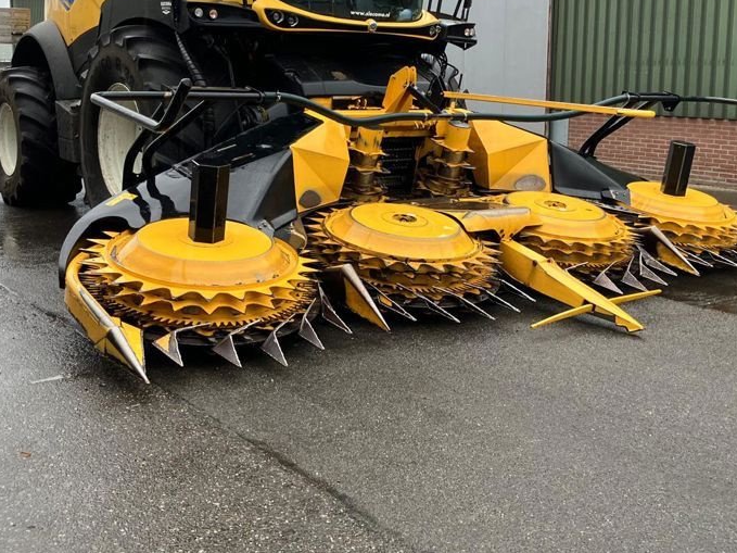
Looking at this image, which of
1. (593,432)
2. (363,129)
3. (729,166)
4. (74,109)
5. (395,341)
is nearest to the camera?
(593,432)

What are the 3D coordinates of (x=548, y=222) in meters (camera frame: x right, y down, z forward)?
(1.02, -0.31, 4.99)

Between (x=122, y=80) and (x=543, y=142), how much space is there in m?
2.85

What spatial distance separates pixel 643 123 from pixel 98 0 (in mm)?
7206

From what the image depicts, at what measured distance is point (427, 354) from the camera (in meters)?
4.18

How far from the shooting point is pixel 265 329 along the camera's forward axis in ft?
12.5

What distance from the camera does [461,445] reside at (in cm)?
321

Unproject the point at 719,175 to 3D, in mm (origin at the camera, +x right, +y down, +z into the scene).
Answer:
(4162, -1199, 10453)

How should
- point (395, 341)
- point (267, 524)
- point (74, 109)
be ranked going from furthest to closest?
1. point (74, 109)
2. point (395, 341)
3. point (267, 524)

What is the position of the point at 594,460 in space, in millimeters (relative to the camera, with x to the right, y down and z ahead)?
(779, 631, 3100)

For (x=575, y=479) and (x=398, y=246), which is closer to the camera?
(x=575, y=479)

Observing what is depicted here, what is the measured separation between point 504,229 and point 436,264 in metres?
0.72

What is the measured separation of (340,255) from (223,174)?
83 cm

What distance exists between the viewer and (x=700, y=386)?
3.84 meters

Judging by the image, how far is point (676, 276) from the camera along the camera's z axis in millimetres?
5723

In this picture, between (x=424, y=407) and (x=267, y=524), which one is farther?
(x=424, y=407)

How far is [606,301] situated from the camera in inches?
181

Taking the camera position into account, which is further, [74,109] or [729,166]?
[729,166]

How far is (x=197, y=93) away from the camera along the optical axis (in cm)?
399

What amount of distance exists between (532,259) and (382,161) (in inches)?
51.1

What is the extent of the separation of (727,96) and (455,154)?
5.99 meters

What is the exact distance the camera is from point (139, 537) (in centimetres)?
260

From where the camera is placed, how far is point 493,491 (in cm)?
287
